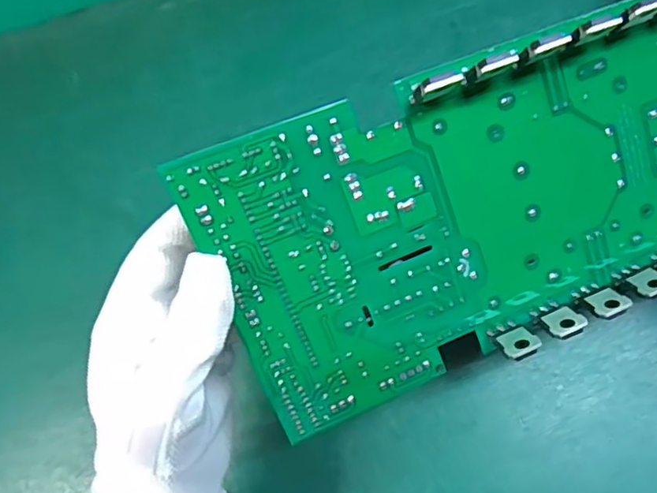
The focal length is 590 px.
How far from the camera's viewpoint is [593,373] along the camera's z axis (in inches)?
12.87

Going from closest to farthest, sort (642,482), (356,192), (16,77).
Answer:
(356,192), (642,482), (16,77)

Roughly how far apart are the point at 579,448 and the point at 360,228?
191 mm

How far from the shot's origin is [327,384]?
0.257 meters

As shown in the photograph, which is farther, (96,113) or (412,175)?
(96,113)

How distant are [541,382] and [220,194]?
214mm

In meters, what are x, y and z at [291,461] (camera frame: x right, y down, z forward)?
(-0.020, 0.124, 0.340)

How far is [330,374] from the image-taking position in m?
0.256

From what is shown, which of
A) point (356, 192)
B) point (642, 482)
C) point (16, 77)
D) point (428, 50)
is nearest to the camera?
point (356, 192)

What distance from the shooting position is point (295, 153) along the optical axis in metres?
0.238

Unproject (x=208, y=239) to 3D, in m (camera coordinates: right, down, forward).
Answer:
(-0.044, -0.002, 0.238)

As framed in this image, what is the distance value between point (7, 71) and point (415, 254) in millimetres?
337

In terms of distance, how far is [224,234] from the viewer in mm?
239

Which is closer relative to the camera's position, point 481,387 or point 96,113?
point 481,387

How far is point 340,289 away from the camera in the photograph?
0.250 metres

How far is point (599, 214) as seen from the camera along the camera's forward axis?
0.262 meters

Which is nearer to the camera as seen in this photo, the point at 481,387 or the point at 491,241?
the point at 491,241

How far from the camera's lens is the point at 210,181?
9.26 inches

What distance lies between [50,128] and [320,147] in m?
0.262

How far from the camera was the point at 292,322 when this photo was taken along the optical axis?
250mm

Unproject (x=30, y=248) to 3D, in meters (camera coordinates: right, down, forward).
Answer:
(-0.181, 0.003, 0.407)

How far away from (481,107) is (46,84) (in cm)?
31.8

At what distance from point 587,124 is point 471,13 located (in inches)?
7.47
